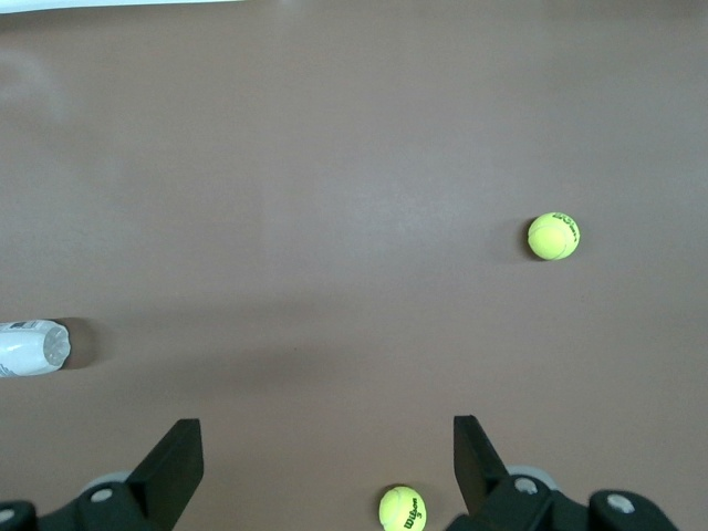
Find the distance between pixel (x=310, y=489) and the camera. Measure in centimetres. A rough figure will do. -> In camera coordinates, pixel (x=310, y=489) has a depth of 64 cm.
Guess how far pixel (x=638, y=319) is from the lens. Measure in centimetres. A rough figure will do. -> Looking through the camera, pixel (x=638, y=319) is about 64 cm away.
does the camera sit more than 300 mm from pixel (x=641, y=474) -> yes
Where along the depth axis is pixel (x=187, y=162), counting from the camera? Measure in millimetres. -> Measured from the camera, pixel (x=187, y=162) is 606 mm away.
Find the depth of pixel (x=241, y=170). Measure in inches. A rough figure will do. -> From the viewpoint of this photo, pixel (x=241, y=170) is 24 in away.
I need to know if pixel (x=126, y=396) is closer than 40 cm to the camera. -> no
